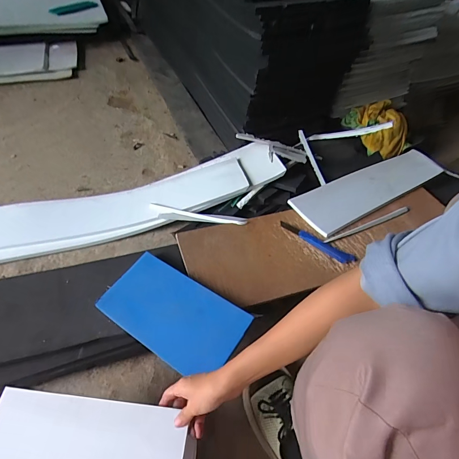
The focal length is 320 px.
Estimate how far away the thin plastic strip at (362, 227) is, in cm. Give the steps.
Opposite edges: (326, 242), (409, 208)
Physical size ~ 22.5 cm
Size in pixels = sqrt((409 - 326)**2 + (242 - 208)**2) = 90 px
Distance = focal length * physical size / size in pixels = 320 * 22.5 / 90 = 80.0 cm
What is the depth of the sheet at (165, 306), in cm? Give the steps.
Opposite edges: (117, 279), (231, 354)
Physical size ~ 26.4 cm
Size in pixels = sqrt((231 - 117)**2 + (354 - 279)**2) = 136 px
Distance = focal length * physical size / size in pixels = 320 * 26.4 / 136 = 62.1 cm
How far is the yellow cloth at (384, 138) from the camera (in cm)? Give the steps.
Opposite edges: (357, 107), (398, 155)
Physical size ~ 21.5 cm
Size in pixels = sqrt((398 - 357)**2 + (155 - 107)**2) = 63 px
Distance = focal length * physical size / size in pixels = 320 * 21.5 / 63 = 109.2 cm
